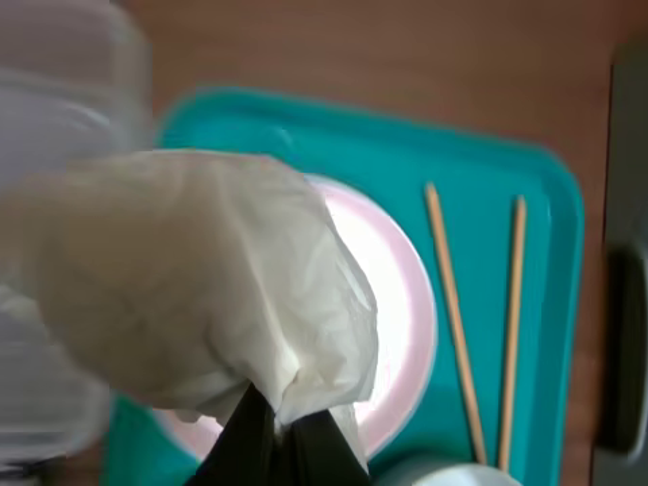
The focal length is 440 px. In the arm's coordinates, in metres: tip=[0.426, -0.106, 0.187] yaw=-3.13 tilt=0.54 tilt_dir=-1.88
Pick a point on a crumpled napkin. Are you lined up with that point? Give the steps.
Crumpled napkin: pixel (174, 297)
Where the gripper would land: (226, 311)
Error right in the picture ~ -0.024 m
Error up in the picture ~ 0.022 m
Picture right, in the arm's axes = (cos(yaw), sin(yaw)) = (cos(-3.13), sin(-3.13)) = (-1.000, -0.012)
Picture up, in the arm's axes = (-sin(yaw), cos(yaw)) = (0.012, -1.000)
Move = error right * picture right + error up * picture up = -0.024 * (-1.000, -0.012) + 0.022 * (0.012, -1.000) = (0.024, -0.022) m
Target = tip + move = (0.426, -0.106) + (0.024, -0.022) = (0.450, -0.128) m
Distance to move = sqrt(0.024**2 + (-0.022)**2) = 0.033 m
Lined up (within 0.02 m)? 0.033 >= 0.02, so no
